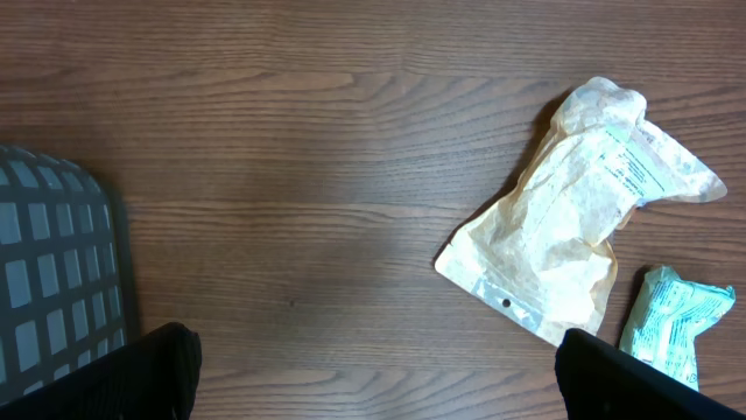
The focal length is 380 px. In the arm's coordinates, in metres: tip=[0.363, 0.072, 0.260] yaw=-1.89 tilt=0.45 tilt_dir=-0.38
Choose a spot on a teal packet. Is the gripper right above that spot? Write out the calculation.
Teal packet: at (680, 307)
Going straight down, the gripper lands at: (365, 243)
Offset right in the picture ≈ 0.286 m
Offset up in the picture ≈ -0.054 m
Picture right, in the arm's axes = (cos(yaw), sin(yaw)) = (cos(-1.89), sin(-1.89)) = (-0.314, -0.949)
Picture up, in the arm's axes = (-sin(yaw), cos(yaw)) = (0.949, -0.314)
Move = offset right × picture right + offset up × picture up = 0.286 × (-0.314, -0.949) + (-0.054) × (0.949, -0.314) = (-0.141, -0.254) m
Target = tip + move = (0.363, 0.072) + (-0.141, -0.254) = (0.222, -0.182) m
Length of the move = √((-0.141)² + (-0.254)²) = 0.291 m
Lined up (within 0.02 m)? 0.291 ≥ 0.02, so no
